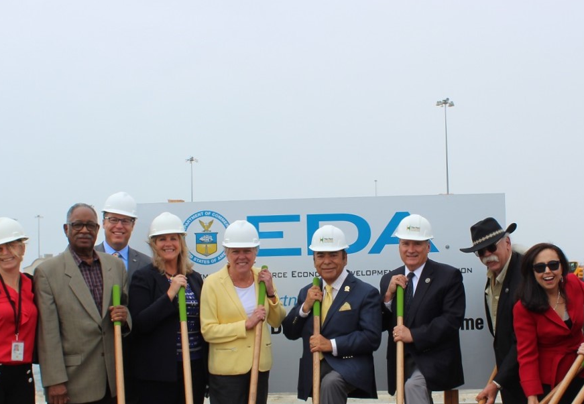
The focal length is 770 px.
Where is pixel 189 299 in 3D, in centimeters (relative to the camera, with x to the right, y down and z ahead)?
(-65, 62, 495)

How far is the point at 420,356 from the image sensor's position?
4780 millimetres

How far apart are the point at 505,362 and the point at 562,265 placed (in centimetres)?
67

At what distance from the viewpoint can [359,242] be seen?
600cm

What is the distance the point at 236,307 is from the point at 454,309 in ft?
4.50

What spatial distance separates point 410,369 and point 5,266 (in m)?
2.52

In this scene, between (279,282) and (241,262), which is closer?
(241,262)

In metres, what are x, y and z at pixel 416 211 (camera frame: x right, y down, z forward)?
(0.97, 0.07, 5.93)

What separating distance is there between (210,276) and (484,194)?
2232 mm

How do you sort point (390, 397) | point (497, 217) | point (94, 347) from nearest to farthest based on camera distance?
point (94, 347)
point (497, 217)
point (390, 397)

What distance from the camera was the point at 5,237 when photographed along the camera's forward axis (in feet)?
15.1

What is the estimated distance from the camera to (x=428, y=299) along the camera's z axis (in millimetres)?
4790

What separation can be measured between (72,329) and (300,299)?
1.43 meters

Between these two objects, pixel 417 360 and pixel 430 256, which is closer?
pixel 417 360

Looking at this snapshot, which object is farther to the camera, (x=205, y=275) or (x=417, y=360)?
(x=205, y=275)

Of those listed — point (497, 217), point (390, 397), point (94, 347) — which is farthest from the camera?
point (390, 397)

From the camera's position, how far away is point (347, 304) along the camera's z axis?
15.9 ft

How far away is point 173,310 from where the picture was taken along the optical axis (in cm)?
477

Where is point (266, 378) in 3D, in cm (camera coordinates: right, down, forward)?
(-17, 115, 497)

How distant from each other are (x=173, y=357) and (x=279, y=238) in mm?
1632

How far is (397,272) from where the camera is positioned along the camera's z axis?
5.04m

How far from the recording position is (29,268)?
534 centimetres

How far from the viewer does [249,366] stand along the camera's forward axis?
4738 millimetres
